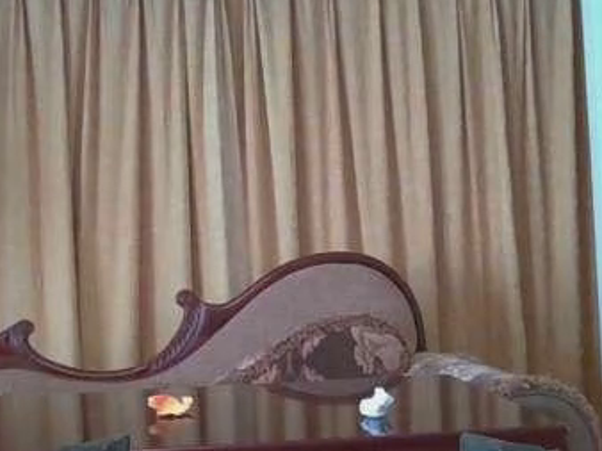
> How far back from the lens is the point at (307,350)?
I'd estimate 83.7 in.
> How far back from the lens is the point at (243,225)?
I'd estimate 116.6 in.
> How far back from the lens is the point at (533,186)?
I'd estimate 123.7 in.
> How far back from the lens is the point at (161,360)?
I'd estimate 91.9 in.
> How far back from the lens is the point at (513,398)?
I'd estimate 61.6 in.
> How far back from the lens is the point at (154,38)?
I'd estimate 117.5 in.
